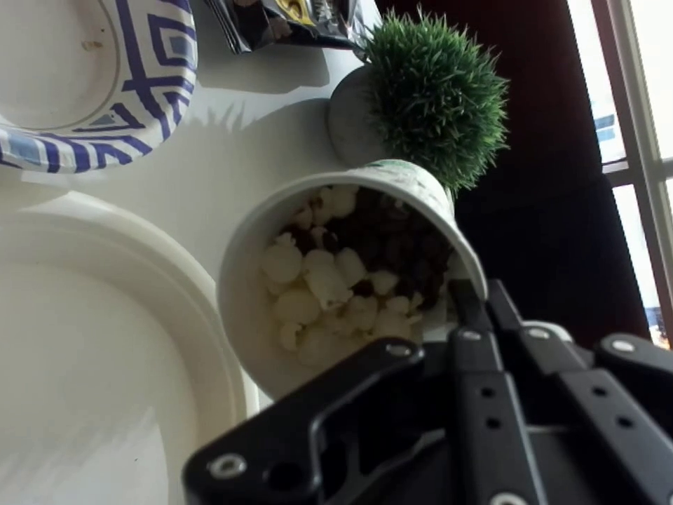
Is it the cup at <247, 309> or the white plate at <74, 355> that's closer to the camera?
Answer:
cup
What is the distance between the camera and the point at <576, 339> in inches? Number only.
Answer:
48.4
i need the depth for the point at <487, 38>
Use inches. Number only.
Answer:
38.3
Can you measure the white plate at <74, 355> to the cup at <247, 309> in inches? Number only.
Answer:
4.1
Which one is farther, camera-wise: the point at <343, 66> or the point at <664, 204>?
Answer:
point at <664, 204>
In this image, is the point at <56, 358> over 6 inches away from the camera? Write 1 for yes and 0 for no.
Answer:
1
Estimate depth: the point at <110, 482>. Use inches. Number only.
Answer:
9.7
